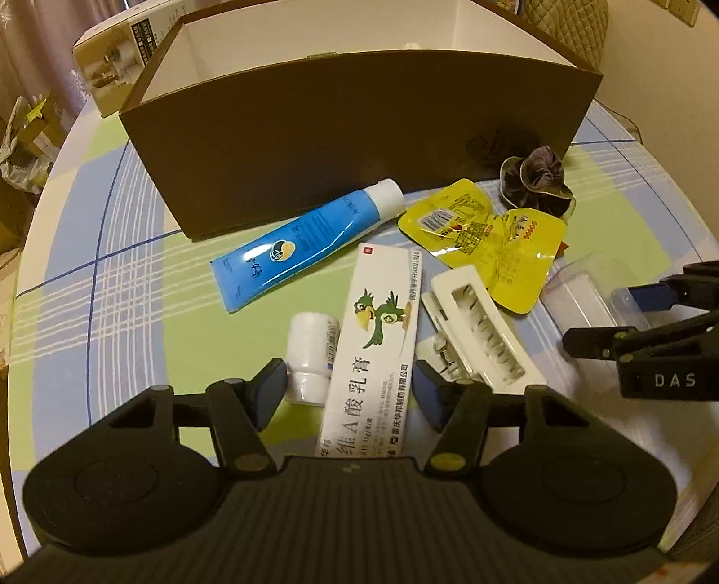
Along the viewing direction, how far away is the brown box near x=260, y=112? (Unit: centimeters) 16.3cm
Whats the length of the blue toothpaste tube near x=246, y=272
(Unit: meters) 0.140m
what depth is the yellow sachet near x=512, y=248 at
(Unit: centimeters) 20.1cm
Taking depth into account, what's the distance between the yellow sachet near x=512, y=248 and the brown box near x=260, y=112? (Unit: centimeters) 17.5cm
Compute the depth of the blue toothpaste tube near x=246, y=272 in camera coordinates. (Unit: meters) 0.219m
